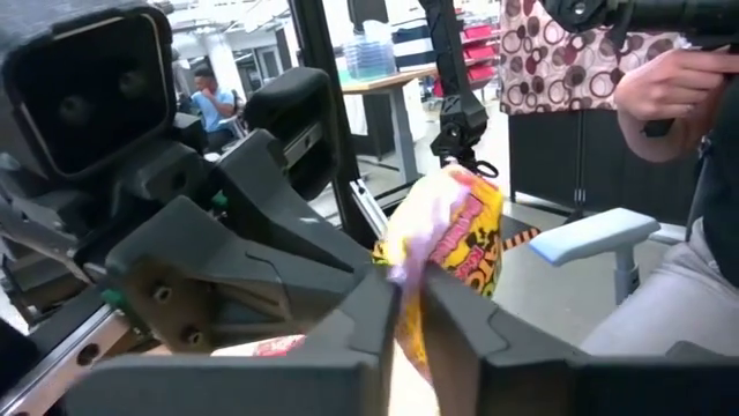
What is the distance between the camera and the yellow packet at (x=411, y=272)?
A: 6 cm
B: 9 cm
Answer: B: 9 cm
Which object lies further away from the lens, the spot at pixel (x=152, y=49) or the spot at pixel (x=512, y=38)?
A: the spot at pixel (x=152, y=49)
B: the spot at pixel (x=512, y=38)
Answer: B: the spot at pixel (x=512, y=38)
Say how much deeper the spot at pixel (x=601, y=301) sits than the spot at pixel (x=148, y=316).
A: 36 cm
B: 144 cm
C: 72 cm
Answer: B: 144 cm
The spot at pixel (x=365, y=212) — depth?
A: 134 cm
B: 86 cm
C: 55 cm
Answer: C: 55 cm
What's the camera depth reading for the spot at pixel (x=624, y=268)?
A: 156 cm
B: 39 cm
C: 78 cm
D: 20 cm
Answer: C: 78 cm
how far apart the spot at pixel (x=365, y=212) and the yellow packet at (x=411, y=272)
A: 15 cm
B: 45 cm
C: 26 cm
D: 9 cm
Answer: B: 45 cm
